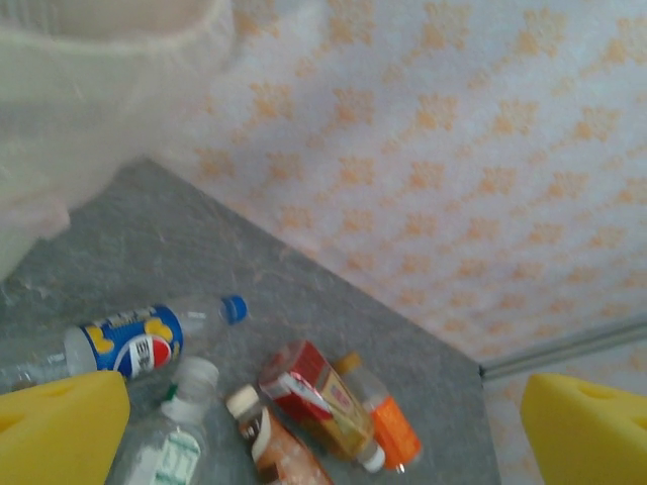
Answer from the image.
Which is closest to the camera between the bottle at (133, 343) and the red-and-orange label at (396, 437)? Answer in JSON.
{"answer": "bottle"}

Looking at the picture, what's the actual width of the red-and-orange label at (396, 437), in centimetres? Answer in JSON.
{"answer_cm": 4.8}

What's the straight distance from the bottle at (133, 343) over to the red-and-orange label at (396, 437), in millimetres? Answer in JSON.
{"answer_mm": 347}

